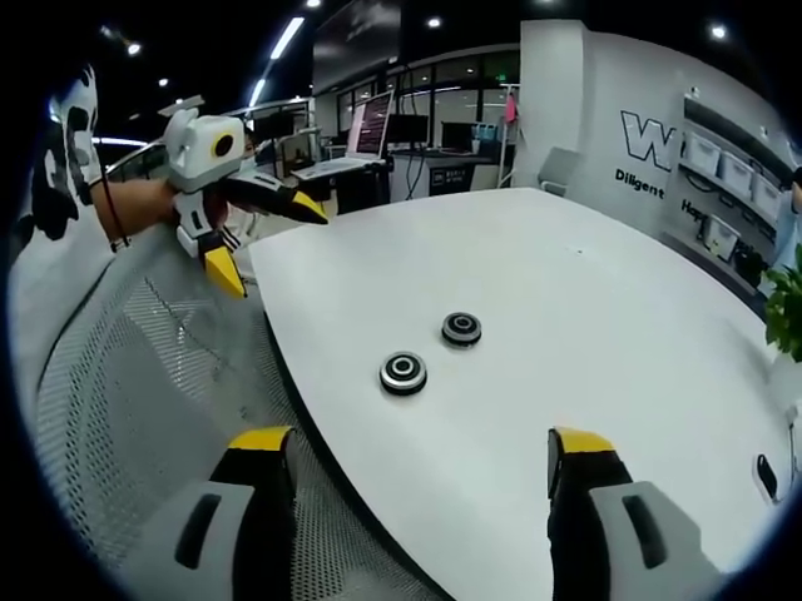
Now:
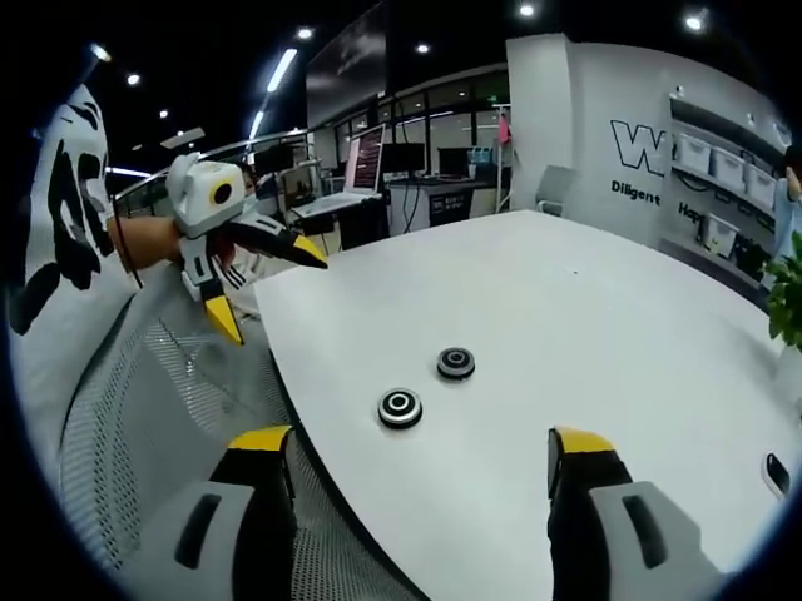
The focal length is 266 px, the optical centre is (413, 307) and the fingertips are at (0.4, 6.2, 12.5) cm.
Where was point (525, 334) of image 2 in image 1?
[531, 307]
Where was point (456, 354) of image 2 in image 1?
[463, 319]
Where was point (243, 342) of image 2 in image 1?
[246, 293]
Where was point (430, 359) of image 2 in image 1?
[434, 324]
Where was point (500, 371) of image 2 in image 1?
[505, 342]
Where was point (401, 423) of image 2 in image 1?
[405, 389]
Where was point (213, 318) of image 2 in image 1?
[213, 270]
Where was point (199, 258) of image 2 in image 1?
[197, 212]
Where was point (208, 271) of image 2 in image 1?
[207, 224]
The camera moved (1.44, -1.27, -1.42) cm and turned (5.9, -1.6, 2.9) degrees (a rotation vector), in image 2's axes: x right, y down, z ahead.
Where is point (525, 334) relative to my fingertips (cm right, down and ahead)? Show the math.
Match in image 1: (531, 307)
Lens distortion: small
Without the rotation = (531, 307) rotated by (-5.9, 1.6, -2.9) degrees = (541, 328)
Shift in x = 541 - 525 = 16 px
Pixels from centre = 541 - 413 = 128 px
Depth = (focal length * move right - pixels from centre * move ahead) / shift = (266 * 1.44 - 128 * (-1.42)) / 16 = (383.04 - (-181.76)) / 16 = 564.8 / 16 = 35.3 cm
Right of the camera ≈ 15.9 cm
Down from the camera ≈ 3.9 cm
Offset = (right, down, depth) - fingertips = (15.9, 3.9, 35.3) - (0.4, 6.2, 12.5) = (15.5, -2.3, 22.8) cm
Between the fingers? no
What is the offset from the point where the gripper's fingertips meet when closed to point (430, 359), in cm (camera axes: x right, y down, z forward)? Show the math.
Match in image 1: (434, 324)
Lens distortion: small
Without the rotation = (434, 324) rotated by (-5.9, 1.6, -2.9) degrees = (443, 351)
Shift in x = 443 - 430 = 13 px
Pixels from centre = 443 - 413 = 30 px
Depth = (focal length * move right - pixels from centre * move ahead) / shift = (266 * 1.44 - 30 * (-1.42)) / 13 = (383.04 - (-42.6)) / 13 = 425.64 / 13 = 32.7 cm
Right of the camera ≈ 2.1 cm
Down from the camera ≈ 6.6 cm
Offset = (right, down, depth) - fingertips = (2.1, 6.6, 32.7) - (0.4, 6.2, 12.5) = (1.7, 0.4, 20.2) cm
Between the fingers? no
